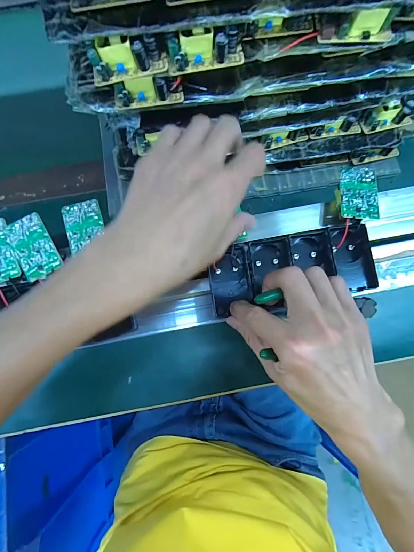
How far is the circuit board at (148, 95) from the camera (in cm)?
24.9
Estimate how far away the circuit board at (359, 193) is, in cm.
28.2
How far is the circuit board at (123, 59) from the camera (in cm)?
22.4
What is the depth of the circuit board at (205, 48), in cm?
22.4
